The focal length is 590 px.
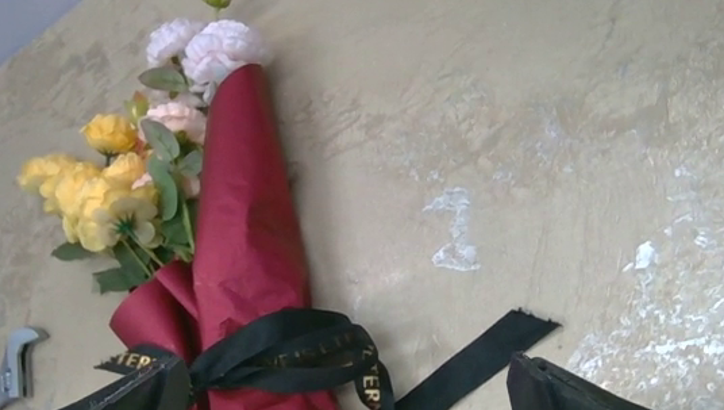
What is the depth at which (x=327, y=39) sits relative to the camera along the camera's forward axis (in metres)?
0.495

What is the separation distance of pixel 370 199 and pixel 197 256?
129 millimetres

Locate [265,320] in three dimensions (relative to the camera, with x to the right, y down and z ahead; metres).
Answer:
(-0.061, 0.073, 0.367)

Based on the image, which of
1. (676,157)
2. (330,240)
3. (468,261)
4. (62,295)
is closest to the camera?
(676,157)

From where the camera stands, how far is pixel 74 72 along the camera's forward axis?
664mm

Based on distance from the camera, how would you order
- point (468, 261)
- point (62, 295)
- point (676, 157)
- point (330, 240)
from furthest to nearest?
1. point (62, 295)
2. point (330, 240)
3. point (468, 261)
4. point (676, 157)

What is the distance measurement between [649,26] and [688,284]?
0.163 metres

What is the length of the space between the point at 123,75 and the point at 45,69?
0.491 ft

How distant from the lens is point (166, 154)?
462 mm

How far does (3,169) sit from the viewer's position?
684 millimetres

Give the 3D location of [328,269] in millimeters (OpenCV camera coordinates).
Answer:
(-25, 48, 431)

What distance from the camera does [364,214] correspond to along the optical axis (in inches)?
16.95

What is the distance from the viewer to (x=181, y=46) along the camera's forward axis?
19.31 inches

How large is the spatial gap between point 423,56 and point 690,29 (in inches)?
6.87

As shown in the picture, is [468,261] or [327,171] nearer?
[468,261]

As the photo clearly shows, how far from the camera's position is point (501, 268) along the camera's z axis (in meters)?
0.371

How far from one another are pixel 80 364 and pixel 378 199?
0.328 meters

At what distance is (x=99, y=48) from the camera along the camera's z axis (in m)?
0.653

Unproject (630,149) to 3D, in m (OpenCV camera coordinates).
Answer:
(0.161, -0.033, 0.356)

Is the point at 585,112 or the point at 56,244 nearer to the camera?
the point at 585,112

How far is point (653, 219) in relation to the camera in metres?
0.338

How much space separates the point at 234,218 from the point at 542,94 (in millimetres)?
221

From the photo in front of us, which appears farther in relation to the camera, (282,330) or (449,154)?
(449,154)
